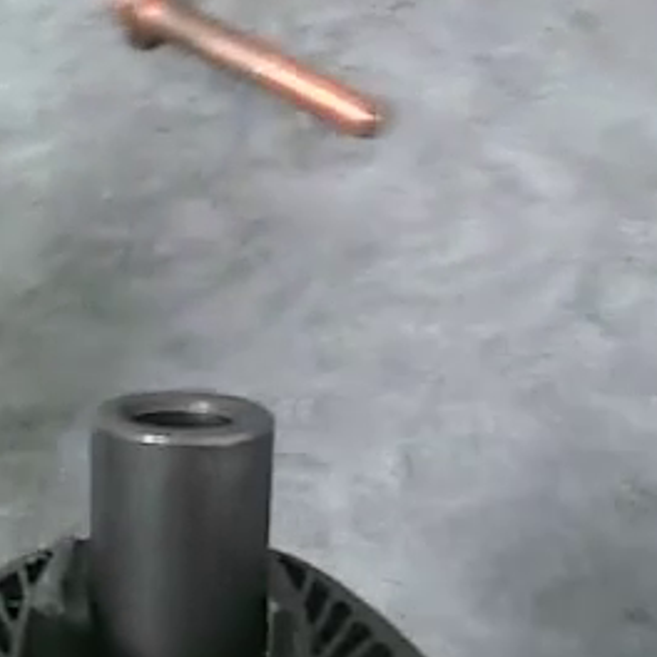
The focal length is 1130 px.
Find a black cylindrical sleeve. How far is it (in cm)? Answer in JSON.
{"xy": [180, 543], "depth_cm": 11.9}
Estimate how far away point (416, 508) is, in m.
0.227
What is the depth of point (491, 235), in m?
0.248
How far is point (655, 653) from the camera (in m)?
0.208
